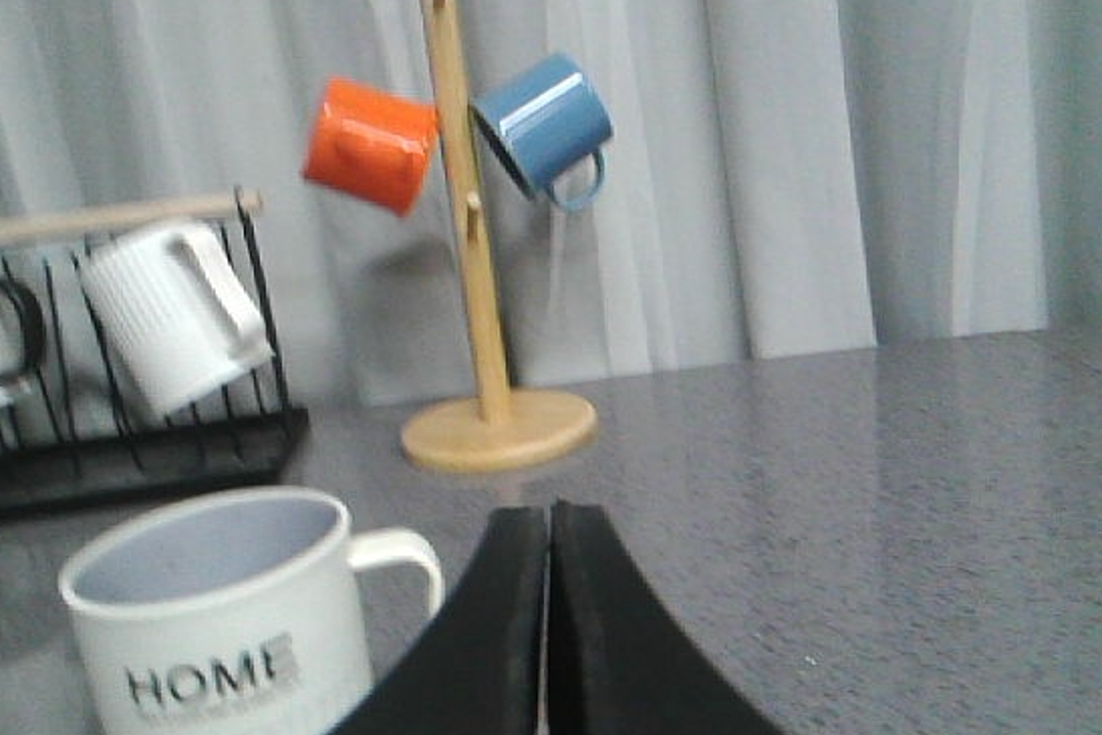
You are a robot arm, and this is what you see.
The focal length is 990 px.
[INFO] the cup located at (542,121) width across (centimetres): 7.3
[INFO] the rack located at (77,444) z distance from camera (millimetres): 731
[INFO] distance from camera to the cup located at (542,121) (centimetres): 61.1
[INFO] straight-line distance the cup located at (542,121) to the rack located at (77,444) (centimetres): 41.8
